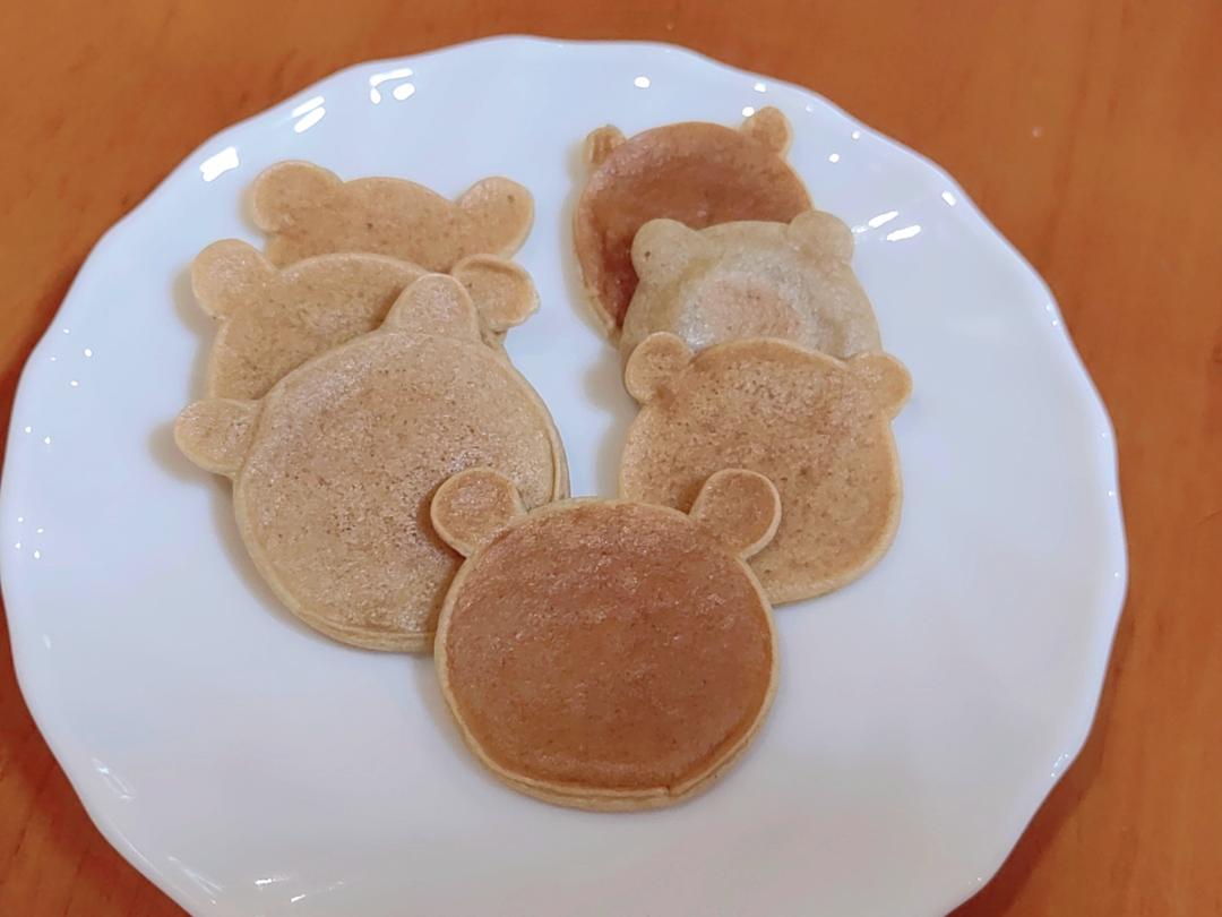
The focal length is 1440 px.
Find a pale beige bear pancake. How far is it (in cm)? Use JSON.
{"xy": [377, 464], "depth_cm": 32.6}
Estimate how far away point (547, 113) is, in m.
0.386
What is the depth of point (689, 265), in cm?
34.6
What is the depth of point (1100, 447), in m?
0.345
